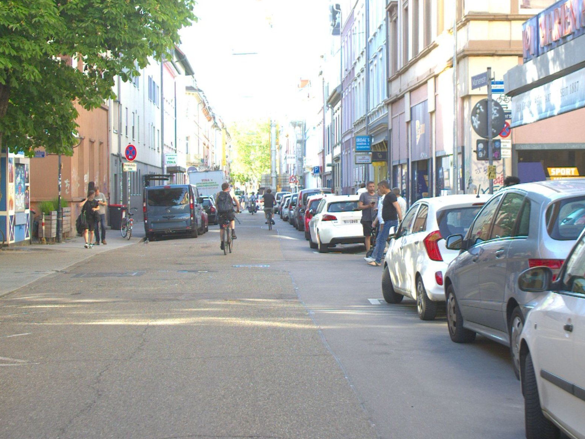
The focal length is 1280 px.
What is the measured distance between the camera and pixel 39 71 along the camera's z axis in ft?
91.3

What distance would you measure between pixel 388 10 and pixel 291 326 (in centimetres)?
4493

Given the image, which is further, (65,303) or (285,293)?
(285,293)

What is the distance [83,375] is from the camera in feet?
35.4

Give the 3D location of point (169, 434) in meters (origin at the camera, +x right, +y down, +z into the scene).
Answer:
(-0.77, 1.34, 8.02)

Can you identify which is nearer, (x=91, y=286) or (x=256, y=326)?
(x=256, y=326)

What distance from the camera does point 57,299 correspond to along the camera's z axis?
1860 cm

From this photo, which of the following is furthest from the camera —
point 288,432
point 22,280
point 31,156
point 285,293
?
point 31,156

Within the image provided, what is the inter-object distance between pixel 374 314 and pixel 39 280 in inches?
344

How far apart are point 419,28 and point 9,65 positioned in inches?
939

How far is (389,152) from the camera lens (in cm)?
5200

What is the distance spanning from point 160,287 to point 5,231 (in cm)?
1257

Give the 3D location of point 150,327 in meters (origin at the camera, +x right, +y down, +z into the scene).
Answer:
(-1.60, 1.22, 14.44)

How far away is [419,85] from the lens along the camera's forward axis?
45.0 meters

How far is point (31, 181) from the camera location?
118 ft

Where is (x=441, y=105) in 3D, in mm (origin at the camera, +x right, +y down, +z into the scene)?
(4571, -3479, 39226)

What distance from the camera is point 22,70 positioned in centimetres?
2750

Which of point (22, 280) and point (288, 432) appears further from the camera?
point (22, 280)

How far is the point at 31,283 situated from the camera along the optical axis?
21998mm

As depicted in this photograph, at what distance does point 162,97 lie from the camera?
252 feet

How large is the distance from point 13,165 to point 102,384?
2512 centimetres

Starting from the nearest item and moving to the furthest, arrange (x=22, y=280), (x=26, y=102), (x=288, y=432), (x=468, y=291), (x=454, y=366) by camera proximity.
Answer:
(x=288, y=432), (x=454, y=366), (x=468, y=291), (x=22, y=280), (x=26, y=102)

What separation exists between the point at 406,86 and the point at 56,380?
40.2 meters
